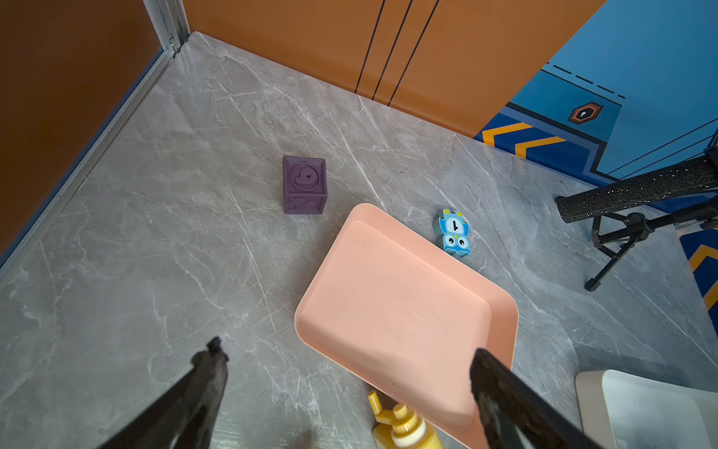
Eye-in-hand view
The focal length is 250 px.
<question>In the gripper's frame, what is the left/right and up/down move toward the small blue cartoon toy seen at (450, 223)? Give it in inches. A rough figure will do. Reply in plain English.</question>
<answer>The in-plane displacement from the gripper axis to the small blue cartoon toy seen at (450, 223) amounts to 6 inches to the right and 4 inches down.</answer>
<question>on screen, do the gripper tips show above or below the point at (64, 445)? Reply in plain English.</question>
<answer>In the camera image, the gripper tips are above the point at (64, 445).</answer>
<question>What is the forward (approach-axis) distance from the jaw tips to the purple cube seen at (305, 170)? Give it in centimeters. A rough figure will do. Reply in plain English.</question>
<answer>The forward offset of the purple cube seen at (305, 170) from the gripper's fingertips along the approach axis is 26 centimeters.</answer>
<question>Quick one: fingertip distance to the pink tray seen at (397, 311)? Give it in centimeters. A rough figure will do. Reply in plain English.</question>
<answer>The distance separating the pink tray seen at (397, 311) from the fingertips is 26 centimeters.</answer>
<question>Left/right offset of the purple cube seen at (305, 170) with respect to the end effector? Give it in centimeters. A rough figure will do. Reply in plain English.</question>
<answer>To be in line with the purple cube seen at (305, 170), the fingertips should slide 6 centimeters to the left.</answer>
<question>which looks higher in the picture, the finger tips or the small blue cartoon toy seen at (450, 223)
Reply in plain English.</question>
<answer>In the picture, the small blue cartoon toy seen at (450, 223) appears higher than the finger tips.</answer>
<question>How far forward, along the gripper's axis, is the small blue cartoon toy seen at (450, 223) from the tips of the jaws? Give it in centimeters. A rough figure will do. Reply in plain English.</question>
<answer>Only counting the approach direction, the small blue cartoon toy seen at (450, 223) is forward of the fingertip plane by 29 centimeters.</answer>
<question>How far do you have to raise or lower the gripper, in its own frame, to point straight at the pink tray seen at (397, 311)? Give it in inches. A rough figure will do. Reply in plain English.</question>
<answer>For the arm to point straight at the pink tray seen at (397, 311), its up/down shift in the gripper's own frame is 7 inches down.</answer>
